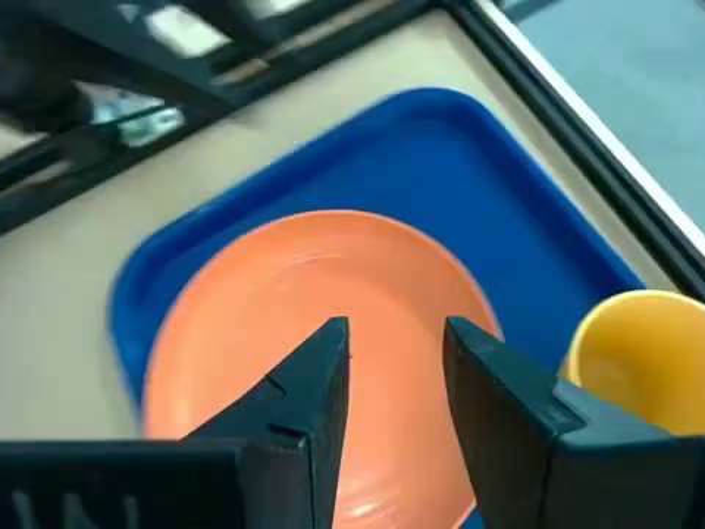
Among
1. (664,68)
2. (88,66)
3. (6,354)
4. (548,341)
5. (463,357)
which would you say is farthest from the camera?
(664,68)

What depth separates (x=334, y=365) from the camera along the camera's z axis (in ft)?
0.264

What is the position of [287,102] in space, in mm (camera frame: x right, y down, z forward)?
(-69, -171, 504)

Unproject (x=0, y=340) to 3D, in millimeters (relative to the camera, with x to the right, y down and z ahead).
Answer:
(-342, 74, 466)

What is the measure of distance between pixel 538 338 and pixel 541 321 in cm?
1.4

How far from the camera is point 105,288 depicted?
46.3 cm

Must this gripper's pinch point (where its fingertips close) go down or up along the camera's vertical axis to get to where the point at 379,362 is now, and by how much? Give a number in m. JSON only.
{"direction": "down", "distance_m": 0.055}

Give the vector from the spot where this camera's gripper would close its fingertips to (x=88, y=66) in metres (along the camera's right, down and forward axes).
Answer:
(-0.106, -0.088, 0.060)

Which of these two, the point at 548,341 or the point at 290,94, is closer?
the point at 548,341

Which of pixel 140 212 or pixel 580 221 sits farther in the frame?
pixel 140 212

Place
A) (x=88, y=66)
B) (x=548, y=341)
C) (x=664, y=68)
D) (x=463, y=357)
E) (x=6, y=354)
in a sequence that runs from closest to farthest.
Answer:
(x=463, y=357)
(x=88, y=66)
(x=548, y=341)
(x=6, y=354)
(x=664, y=68)

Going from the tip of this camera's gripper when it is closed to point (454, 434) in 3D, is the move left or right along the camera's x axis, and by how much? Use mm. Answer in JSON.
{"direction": "right", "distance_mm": 58}

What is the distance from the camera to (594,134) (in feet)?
1.314

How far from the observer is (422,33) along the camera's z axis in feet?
1.651

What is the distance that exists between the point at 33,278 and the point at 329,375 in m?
0.521

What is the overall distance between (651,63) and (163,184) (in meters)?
1.698

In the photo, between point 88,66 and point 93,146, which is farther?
point 93,146

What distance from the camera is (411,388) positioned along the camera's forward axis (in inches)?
13.65

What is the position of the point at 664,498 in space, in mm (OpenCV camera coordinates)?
(26, 20, 39)

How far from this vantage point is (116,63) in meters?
0.165

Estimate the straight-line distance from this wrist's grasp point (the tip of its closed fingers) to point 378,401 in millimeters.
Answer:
254

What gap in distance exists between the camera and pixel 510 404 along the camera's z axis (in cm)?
6.8

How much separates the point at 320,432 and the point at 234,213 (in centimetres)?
39.3

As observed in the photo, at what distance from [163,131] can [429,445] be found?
394 mm

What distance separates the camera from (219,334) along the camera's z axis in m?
0.378

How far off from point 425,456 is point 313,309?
0.138 metres

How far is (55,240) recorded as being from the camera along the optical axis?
0.498 m
